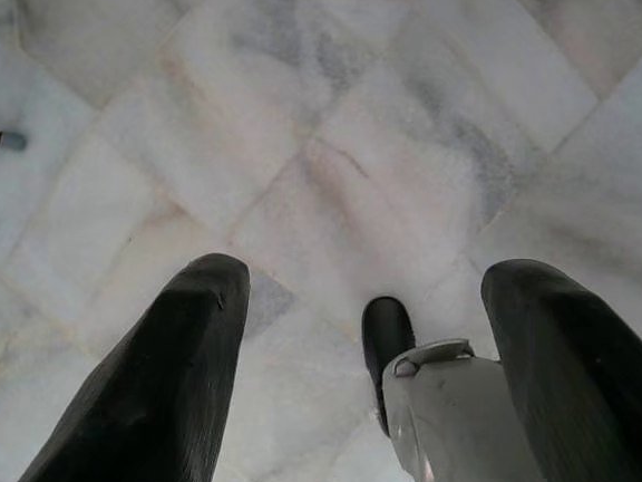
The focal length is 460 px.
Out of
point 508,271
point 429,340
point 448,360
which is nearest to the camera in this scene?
point 508,271

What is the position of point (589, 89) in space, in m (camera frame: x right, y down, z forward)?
(0.384, -0.216, 0.631)

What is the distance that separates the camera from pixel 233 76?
67.3 centimetres

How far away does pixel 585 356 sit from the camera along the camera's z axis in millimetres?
64

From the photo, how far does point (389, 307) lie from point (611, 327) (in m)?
0.556

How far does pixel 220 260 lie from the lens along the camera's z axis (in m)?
0.095

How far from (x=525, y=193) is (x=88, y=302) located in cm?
64.9

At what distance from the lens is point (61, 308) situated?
672 mm

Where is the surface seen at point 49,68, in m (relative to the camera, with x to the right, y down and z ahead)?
(-0.410, -0.261, 0.698)

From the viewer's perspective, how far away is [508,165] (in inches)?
24.85

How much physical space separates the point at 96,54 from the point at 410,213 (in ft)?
1.735

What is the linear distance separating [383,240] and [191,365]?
586 millimetres

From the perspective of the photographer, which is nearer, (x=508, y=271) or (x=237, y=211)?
(x=508, y=271)

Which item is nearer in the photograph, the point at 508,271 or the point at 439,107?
the point at 508,271

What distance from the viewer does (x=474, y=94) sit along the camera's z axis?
0.642 metres

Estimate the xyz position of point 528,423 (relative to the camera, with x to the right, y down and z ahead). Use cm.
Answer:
(3.9, 3.4, 8.2)

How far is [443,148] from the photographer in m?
0.640

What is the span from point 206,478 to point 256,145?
61.9 centimetres

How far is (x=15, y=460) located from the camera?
2.172 feet

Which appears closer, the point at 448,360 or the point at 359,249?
the point at 448,360

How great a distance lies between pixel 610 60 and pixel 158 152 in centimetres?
66.7

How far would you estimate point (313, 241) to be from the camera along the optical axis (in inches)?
25.43

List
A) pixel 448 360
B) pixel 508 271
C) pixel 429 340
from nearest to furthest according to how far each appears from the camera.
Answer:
pixel 508 271
pixel 448 360
pixel 429 340
